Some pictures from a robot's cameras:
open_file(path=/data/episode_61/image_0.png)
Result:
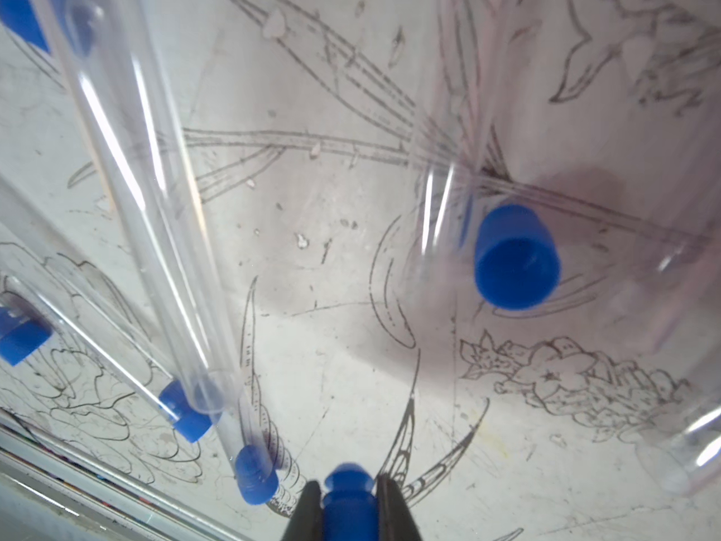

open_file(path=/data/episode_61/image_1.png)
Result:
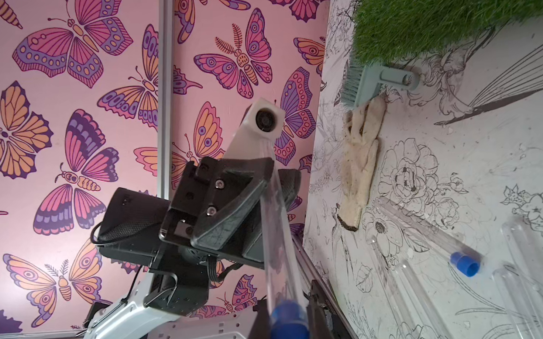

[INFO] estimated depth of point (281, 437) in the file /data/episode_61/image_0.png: 14.8 centimeters
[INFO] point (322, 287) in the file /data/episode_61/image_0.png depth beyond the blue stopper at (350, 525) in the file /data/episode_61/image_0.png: 2.9 centimeters
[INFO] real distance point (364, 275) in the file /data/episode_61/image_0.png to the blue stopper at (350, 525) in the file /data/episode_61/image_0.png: 5.6 centimeters
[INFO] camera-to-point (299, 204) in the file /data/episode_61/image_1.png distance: 78.3 centimeters
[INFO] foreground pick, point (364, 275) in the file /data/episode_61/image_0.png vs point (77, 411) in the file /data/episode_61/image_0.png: point (364, 275) in the file /data/episode_61/image_0.png
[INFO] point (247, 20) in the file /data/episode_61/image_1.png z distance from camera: 68.2 centimeters
